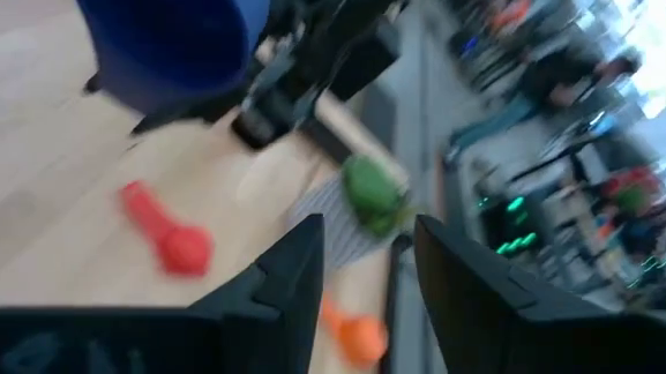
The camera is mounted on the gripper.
> Find: distance between gripper tips and the grey basket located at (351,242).
The grey basket is 43.2 centimeters away.
